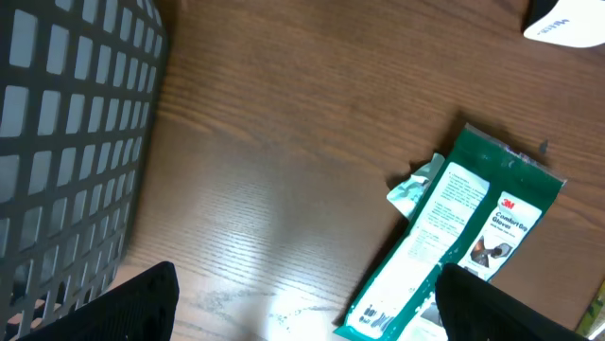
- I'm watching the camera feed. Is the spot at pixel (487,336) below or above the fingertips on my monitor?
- Below
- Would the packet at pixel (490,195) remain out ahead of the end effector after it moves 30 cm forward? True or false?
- False
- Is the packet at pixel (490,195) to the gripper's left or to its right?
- Right
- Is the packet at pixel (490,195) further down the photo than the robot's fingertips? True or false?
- False
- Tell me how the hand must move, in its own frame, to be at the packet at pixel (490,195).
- Right 20.7 cm, down 10.1 cm and forward 22.2 cm
